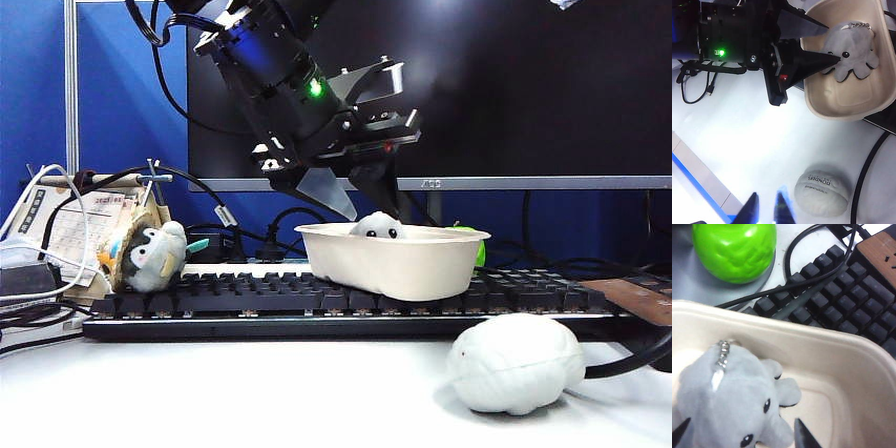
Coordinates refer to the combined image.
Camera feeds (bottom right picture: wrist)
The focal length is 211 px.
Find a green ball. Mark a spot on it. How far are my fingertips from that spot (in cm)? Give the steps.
Where the fingertips would meet: pixel (743, 421), depth ≈ 9.5 cm
Green ball: pixel (734, 250), depth ≈ 18.1 cm
Forward = object depth - fingertip depth = 18.1 - 9.5 = 8.6 cm
Right of the fingertips ≈ -1.6 cm
Down from the fingertips ≈ -11.2 cm
Distance = √(forward² + right² + down²) = √(8.6² + (-1.6)² + (-11.2)²) = 14.2 cm
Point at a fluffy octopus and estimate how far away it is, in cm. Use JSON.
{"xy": [732, 397], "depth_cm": 10.6}
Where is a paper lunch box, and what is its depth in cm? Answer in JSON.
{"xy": [797, 326], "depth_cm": 13.8}
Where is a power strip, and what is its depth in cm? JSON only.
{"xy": [886, 256], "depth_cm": 23.9}
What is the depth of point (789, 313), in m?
0.201
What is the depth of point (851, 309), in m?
0.204
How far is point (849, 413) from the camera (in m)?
0.158
